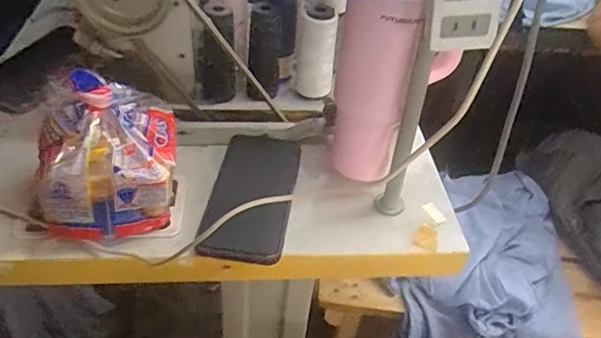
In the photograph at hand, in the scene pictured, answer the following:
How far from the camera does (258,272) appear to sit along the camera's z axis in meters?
0.47

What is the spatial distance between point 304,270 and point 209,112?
0.25 meters

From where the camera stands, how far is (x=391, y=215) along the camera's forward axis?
516 mm

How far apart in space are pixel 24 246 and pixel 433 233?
37.8 cm

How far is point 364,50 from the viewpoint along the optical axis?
462mm

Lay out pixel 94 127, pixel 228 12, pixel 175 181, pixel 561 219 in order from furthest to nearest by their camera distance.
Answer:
pixel 561 219 > pixel 228 12 > pixel 175 181 > pixel 94 127

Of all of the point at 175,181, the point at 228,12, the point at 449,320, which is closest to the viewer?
the point at 175,181

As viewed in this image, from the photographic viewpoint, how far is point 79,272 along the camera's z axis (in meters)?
0.46

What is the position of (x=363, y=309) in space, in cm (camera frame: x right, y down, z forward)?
(9.7, 21.4, 78.3)

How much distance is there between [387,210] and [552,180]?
0.54 meters

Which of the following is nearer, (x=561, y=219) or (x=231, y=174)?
(x=231, y=174)

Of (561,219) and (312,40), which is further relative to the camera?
(561,219)

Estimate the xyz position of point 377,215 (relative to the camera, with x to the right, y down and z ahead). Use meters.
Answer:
(0.078, 0.047, 0.517)

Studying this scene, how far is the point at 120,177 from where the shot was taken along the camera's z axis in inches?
16.90

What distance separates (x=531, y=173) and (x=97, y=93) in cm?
80.9

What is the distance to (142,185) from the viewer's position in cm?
44.2

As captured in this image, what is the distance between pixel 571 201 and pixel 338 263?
572 millimetres

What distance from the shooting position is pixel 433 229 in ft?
1.66

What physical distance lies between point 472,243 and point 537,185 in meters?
0.27

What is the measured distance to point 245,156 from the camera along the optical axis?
0.56 meters

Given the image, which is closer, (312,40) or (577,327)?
(312,40)

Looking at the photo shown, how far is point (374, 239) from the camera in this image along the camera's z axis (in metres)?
0.50

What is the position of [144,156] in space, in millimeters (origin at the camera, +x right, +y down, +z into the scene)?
(-135, -10, 445)
